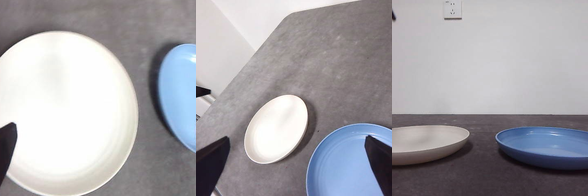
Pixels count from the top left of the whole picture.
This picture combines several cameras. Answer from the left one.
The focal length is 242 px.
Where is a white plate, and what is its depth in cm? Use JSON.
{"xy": [59, 110], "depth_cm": 32.0}
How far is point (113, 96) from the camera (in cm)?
36.1
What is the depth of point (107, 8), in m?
0.411
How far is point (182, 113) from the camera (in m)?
0.426
